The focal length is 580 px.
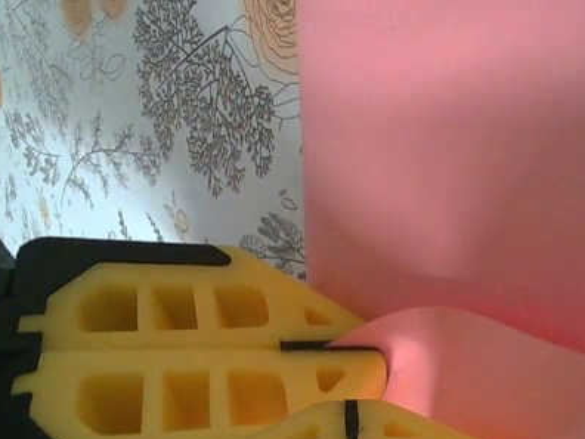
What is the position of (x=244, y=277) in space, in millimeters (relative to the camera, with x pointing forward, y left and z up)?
(120, 10, -12)

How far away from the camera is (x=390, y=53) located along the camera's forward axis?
106 mm

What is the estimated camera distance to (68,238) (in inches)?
4.63

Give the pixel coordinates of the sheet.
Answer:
[532,79]

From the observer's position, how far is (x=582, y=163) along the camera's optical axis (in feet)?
0.26

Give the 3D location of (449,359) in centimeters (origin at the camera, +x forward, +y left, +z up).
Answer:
(10.3, -2.9, -2.5)

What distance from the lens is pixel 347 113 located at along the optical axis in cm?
11.9

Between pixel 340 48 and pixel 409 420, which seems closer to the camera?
pixel 409 420

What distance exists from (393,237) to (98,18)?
0.16 metres

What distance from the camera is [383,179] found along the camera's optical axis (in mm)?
114

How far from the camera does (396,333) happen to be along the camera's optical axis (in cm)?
11.2

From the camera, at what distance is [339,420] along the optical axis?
82 millimetres

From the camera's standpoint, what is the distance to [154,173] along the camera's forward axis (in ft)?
0.67

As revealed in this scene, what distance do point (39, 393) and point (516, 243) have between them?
0.261 ft

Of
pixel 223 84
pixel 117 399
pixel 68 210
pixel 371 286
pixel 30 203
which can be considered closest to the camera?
pixel 117 399

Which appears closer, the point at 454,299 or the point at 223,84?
the point at 454,299

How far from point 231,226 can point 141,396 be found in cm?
7.2

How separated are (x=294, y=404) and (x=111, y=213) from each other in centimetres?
16.7
